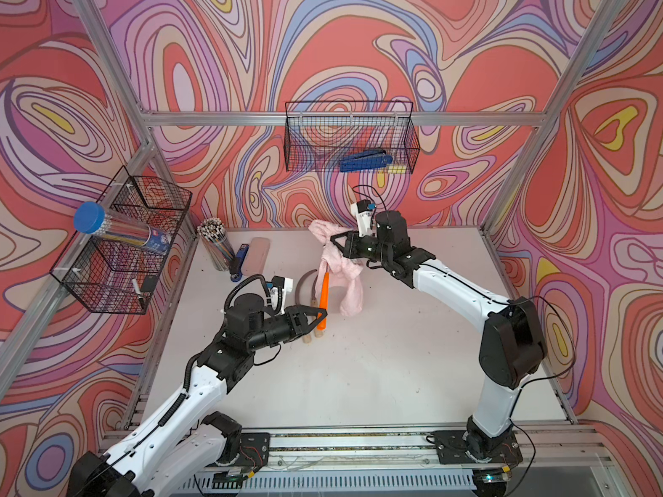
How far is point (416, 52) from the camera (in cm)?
81.1
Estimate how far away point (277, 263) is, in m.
1.118
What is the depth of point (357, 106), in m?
0.915
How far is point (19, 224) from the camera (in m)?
0.564
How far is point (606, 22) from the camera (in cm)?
72.0
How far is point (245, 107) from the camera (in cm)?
90.7
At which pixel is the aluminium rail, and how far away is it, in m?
(374, 461), 0.742 m
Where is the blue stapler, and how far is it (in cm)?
(242, 248), 111.6 cm
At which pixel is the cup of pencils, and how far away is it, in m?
(212, 232), 0.966 m
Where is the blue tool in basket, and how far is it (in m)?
(373, 159), 0.927 m
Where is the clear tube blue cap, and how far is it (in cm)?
(90, 217), 63.5 cm
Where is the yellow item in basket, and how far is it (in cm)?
(393, 169), 85.7 cm
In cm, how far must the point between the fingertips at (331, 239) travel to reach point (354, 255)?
10.6
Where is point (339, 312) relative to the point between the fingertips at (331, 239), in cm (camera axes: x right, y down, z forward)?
2.2, 20.6, 4.0
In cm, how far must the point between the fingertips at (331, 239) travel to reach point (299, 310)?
25.2
